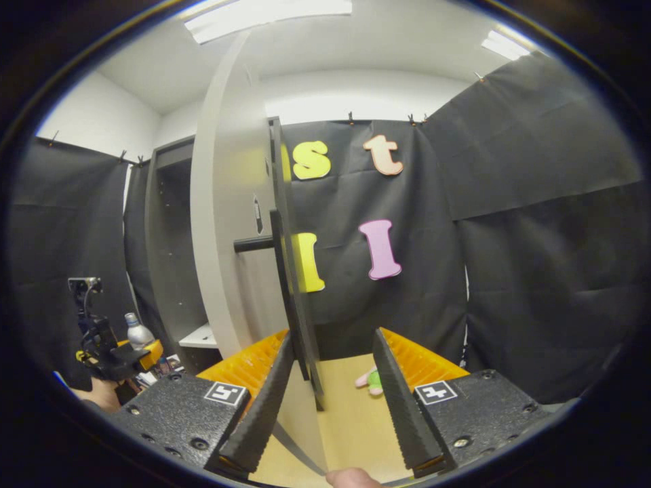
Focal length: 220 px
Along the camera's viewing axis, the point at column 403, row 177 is 105.6 cm out.
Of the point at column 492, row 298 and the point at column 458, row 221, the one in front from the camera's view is the point at column 492, row 298.
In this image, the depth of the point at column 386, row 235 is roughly 101.6 cm.
